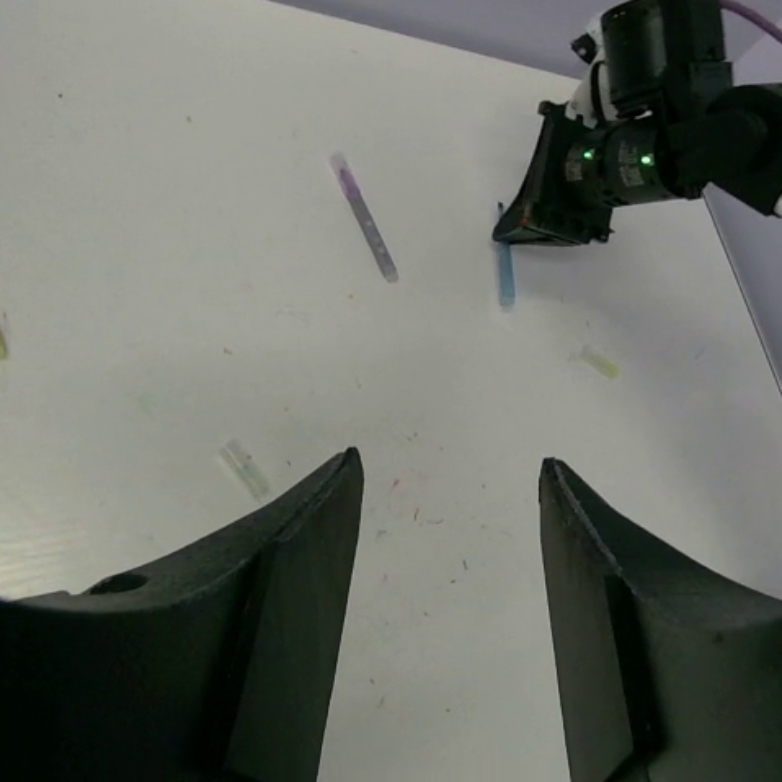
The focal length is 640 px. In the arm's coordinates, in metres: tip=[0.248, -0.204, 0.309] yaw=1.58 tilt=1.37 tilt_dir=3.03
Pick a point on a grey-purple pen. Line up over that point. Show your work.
Grey-purple pen: pixel (364, 219)
Spot straight below the gripper: (215, 611)
Offset right in the image ≈ 0.058 m
Offset up in the image ≈ 0.316 m
Image right, in the arm's axes = (cos(yaw), sin(yaw)) = (cos(1.58), sin(1.58)) = (-0.009, 1.000)
Image up, in the arm's axes = (-sin(yaw), cos(yaw)) = (-1.000, -0.009)
Move = offset right × image right + offset up × image up = 0.058 × (-0.009, 1.000) + 0.316 × (-1.000, -0.009) = (-0.317, 0.055) m
Target = tip + move = (0.248, -0.204) + (-0.317, 0.055) = (-0.069, -0.149) m
Length of the move = √((-0.317)² + 0.055²) = 0.322 m
Lined up already (within 0.02 m)? 0.322 ≥ 0.02, so no
